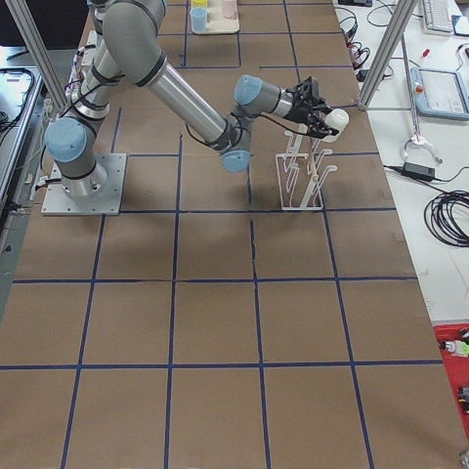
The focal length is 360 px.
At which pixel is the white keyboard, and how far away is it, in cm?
(440, 21), 176.2 cm
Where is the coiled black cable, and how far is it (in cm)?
(457, 219), 123.2 cm
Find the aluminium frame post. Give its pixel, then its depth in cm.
(401, 20), 109.8 cm
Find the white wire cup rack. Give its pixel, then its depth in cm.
(299, 190), 120.7 cm
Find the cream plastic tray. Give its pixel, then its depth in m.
(219, 22), 1.696 m
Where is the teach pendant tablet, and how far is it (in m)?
(437, 94), 1.522 m
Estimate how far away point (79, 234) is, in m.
1.15
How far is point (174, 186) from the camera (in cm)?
123.3
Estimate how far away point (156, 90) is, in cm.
81.8
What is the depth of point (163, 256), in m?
1.10
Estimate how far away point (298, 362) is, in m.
0.95
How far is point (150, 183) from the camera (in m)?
1.24
